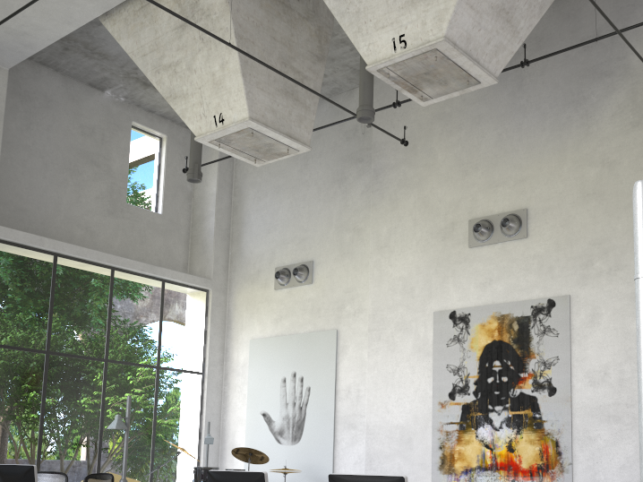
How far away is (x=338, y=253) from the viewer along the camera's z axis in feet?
49.2

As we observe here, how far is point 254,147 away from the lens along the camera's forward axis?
1153 centimetres

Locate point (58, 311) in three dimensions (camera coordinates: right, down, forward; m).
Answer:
(-11.14, 3.04, 34.16)

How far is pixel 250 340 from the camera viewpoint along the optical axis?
16.0 meters

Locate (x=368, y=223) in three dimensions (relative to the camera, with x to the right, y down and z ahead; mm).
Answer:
(872, -310, 14666)

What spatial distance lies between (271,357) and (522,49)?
7270mm

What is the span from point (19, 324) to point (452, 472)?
22.5 meters

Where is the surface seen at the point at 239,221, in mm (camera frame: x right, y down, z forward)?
(-1734, -383, 17142)

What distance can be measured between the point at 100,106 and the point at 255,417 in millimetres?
6857

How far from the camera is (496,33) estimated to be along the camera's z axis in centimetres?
932

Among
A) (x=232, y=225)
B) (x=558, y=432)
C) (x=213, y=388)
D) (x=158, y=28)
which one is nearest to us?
(x=558, y=432)

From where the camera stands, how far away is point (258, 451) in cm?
1253

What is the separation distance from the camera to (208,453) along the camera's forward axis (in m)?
15.0

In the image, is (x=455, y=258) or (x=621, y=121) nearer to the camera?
(x=621, y=121)

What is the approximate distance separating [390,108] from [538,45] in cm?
287

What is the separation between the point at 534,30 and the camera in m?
12.7

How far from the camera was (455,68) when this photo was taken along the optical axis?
939 centimetres

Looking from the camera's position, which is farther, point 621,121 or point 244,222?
point 244,222

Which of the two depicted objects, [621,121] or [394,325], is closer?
[621,121]

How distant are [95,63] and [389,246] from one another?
21.3 ft

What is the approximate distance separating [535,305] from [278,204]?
6.62 metres

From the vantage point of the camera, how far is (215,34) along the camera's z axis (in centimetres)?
1102

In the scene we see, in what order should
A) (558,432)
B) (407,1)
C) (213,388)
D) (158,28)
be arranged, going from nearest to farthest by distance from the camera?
(407,1)
(558,432)
(158,28)
(213,388)
